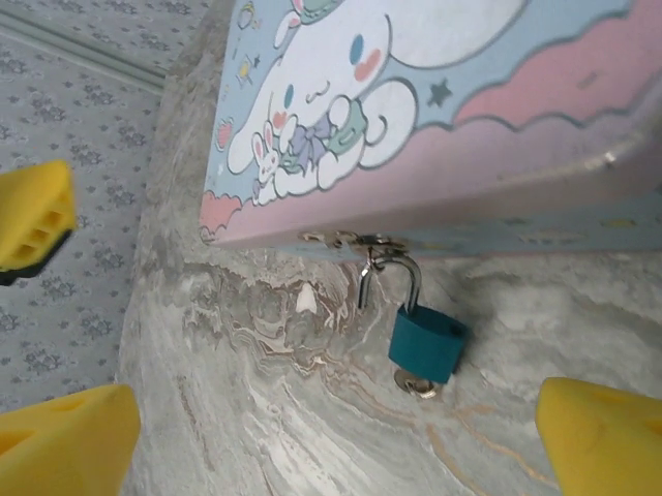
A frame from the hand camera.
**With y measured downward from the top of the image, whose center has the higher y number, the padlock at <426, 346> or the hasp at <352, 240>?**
The padlock

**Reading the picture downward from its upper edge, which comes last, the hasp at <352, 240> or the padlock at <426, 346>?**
The padlock

